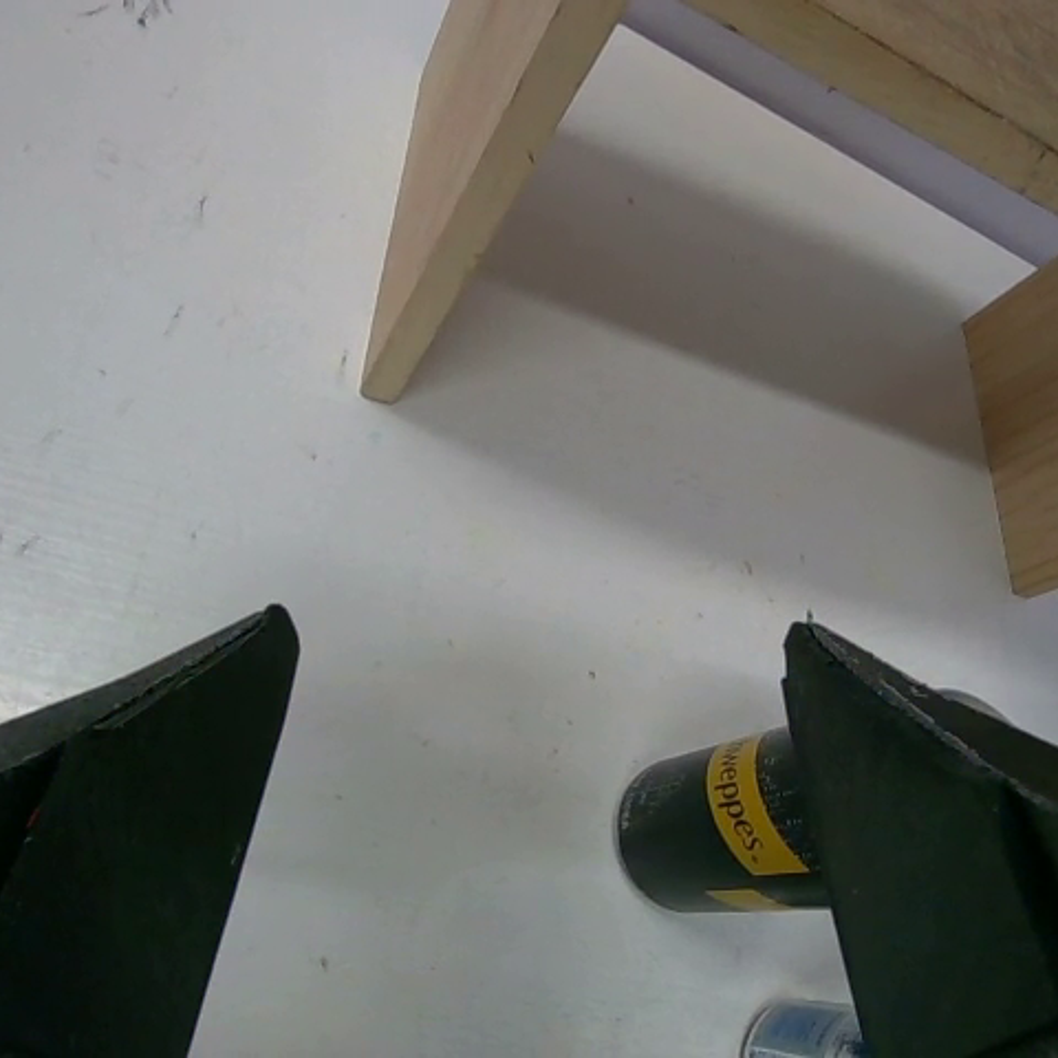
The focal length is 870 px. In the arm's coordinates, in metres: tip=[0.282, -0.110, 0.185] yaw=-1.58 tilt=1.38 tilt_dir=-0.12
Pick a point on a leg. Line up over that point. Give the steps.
Leg: at (508, 67)
Spot straight below the gripper: (308, 791)
Error right in the image ≈ -0.007 m, ignoring height (the point only appears right of the landing spot because of the viewpoint)
Error up in the image ≈ 0.168 m
Image right, in the arm's axes = (cos(yaw), sin(yaw)) = (cos(-1.58), sin(-1.58)) = (-0.009, -1.000)
Image up, in the arm's axes = (-sin(yaw), cos(yaw)) = (1.000, -0.009)
Move = error right × image right + error up × image up = -0.007 × (-0.009, -1.000) + 0.168 × (1.000, -0.009) = (0.168, 0.005) m
Goal = tip + move = (0.282, -0.110) + (0.168, 0.005) = (0.450, -0.105) m
Distance to move = √(0.168² + 0.005²) = 0.168 m
Lined up to begin with (within 0.02 m)? 0.168 ≥ 0.02, so no
